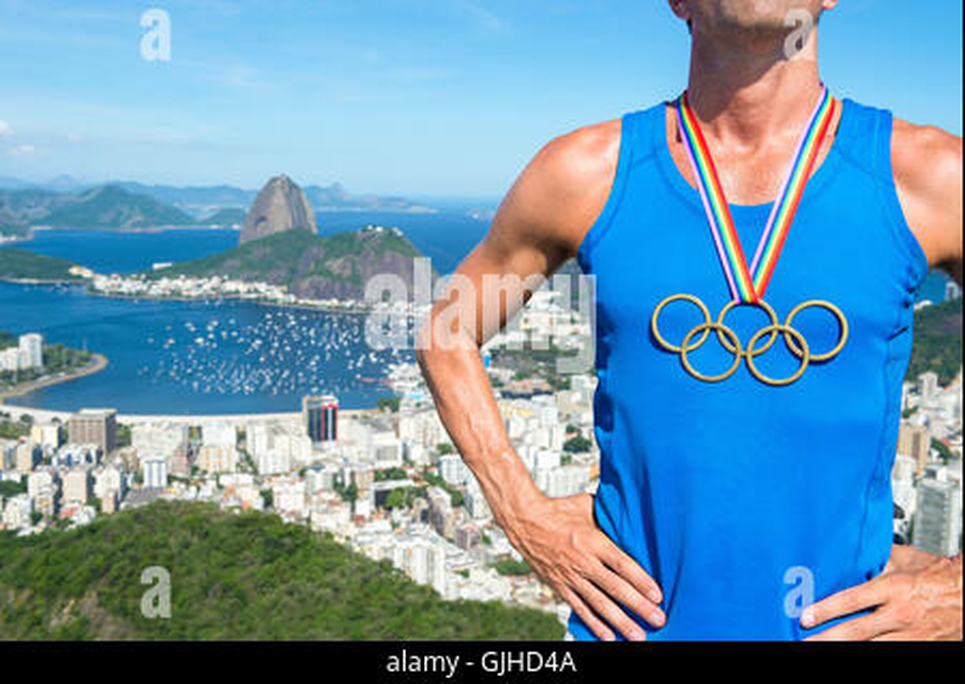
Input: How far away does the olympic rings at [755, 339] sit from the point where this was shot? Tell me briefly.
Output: Somewhere near 1.29m.
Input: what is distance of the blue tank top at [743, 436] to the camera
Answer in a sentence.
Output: The camera is 1.30m from the blue tank top at [743, 436].
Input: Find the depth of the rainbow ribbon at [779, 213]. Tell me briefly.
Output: Estimated at 1.29m.
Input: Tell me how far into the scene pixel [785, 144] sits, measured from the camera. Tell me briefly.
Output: Close to 1.33m.
